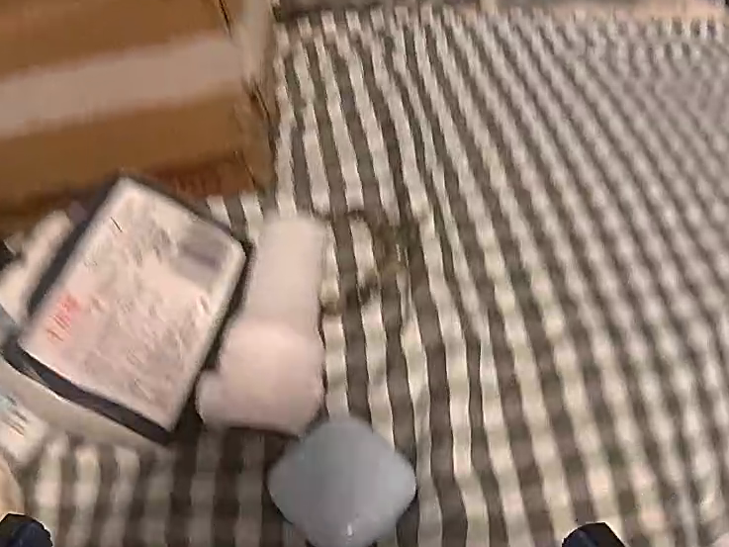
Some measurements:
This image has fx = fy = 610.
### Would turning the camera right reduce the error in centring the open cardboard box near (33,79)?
no

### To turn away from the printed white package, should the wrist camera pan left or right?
right

